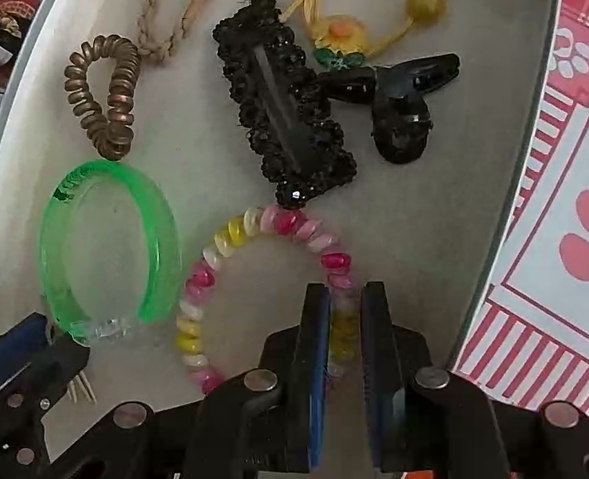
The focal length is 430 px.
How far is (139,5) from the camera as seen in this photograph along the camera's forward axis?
16.8 centimetres

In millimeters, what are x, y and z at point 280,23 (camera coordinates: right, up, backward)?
(-6, 76, -136)

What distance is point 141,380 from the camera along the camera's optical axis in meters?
0.163

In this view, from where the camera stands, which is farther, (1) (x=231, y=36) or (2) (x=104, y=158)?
(2) (x=104, y=158)

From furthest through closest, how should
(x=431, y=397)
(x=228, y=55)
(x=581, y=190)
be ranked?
(x=228, y=55) → (x=581, y=190) → (x=431, y=397)

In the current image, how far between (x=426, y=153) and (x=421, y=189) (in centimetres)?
1.1

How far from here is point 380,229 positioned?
12.8 cm

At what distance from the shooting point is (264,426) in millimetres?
75

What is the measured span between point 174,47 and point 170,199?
0.063 m

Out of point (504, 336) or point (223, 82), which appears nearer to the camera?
point (504, 336)

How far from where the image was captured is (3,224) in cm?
18.3

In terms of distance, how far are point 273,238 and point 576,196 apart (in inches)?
3.89

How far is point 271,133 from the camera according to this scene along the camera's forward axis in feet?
0.438

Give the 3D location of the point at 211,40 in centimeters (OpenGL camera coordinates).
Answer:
(-3.4, 7.6, -15.1)

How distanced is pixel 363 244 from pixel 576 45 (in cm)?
9.9

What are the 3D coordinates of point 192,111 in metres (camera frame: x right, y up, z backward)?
(-0.039, 0.047, -0.153)

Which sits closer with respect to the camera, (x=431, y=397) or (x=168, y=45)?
(x=431, y=397)

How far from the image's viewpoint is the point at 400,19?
0.406ft

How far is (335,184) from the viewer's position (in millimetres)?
131

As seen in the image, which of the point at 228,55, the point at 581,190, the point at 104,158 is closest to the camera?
the point at 581,190

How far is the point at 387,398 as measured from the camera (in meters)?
0.074

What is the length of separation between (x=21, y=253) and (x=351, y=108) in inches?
7.43

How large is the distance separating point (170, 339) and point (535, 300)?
0.425 feet
